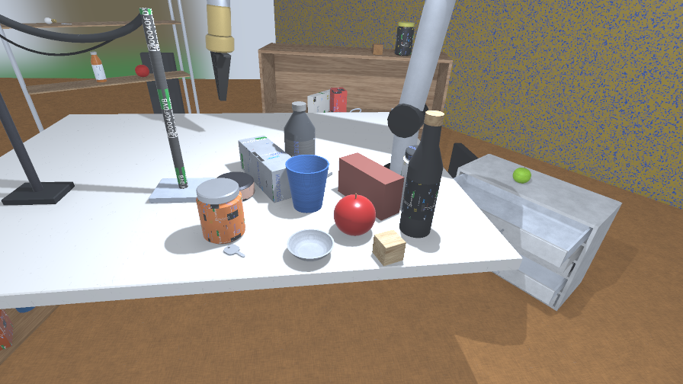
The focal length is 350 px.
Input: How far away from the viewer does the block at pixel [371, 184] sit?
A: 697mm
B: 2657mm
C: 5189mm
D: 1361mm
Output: A
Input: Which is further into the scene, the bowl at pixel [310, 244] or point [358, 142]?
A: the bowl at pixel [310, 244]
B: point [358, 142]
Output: B
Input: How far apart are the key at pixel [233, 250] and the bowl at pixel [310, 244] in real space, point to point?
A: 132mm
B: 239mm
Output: A
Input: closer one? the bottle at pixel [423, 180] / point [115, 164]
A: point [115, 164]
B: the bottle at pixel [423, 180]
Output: B
